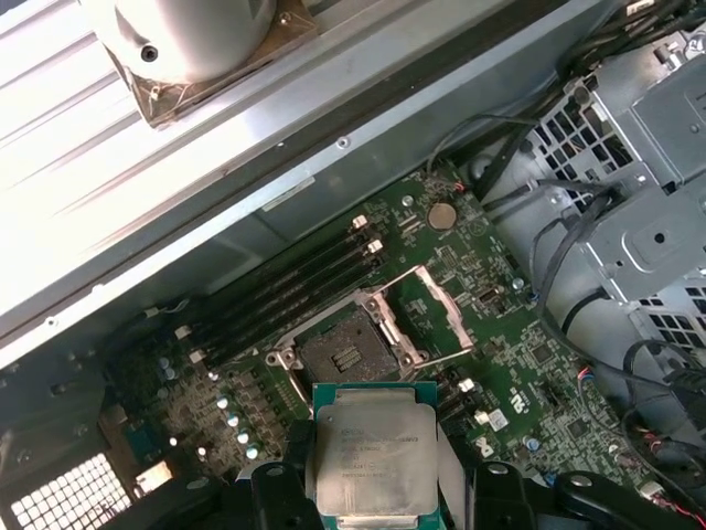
Q: Distance of the spot at pixel (142, 140) from the lens? I need it in cm. Roughly is fine.
A: Approximately 36 centimetres.
Q: distance from camera to the spot at pixel (142, 260)? I need it in cm. Roughly is fine.
A: Approximately 17 centimetres.
Q: Check: the spot at pixel (356, 127) nearer than 40 centimetres to camera? Write 1 for yes and 0 for no.
A: 1
Q: Okay, how far behind the spot at pixel (633, 36) does the spot at pixel (243, 52) sit? I need it in cm. Roughly is fine.
A: Approximately 10 centimetres.
Q: Please determine how far apart the spot at pixel (142, 140) and the spot at pixel (142, 260) are. I need it in cm. Roughly is fine.
A: Approximately 23 centimetres.
